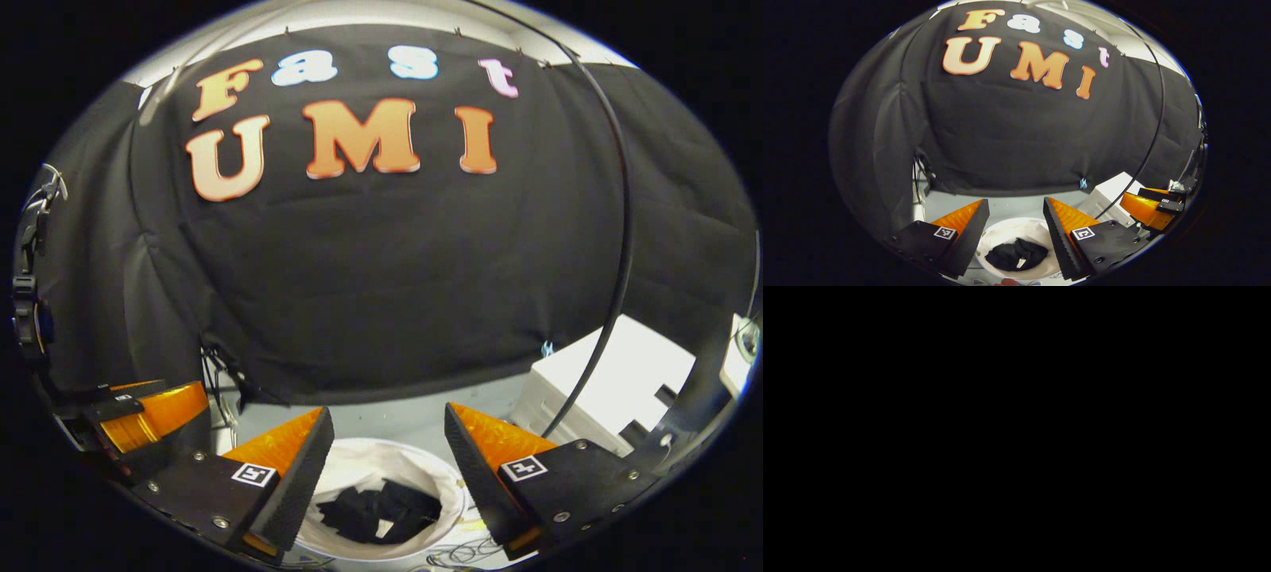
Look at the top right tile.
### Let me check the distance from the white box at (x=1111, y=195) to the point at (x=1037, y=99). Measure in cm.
69.5 centimeters

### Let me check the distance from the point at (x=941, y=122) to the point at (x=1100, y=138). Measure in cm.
110.6 centimeters

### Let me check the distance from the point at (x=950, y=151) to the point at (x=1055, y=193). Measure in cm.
107.4 centimeters

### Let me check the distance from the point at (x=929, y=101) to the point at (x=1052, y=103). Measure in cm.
67.4 centimeters

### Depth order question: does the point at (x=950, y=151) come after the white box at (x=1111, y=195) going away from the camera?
Yes

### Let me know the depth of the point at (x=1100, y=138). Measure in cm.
84.0 centimeters from the camera.

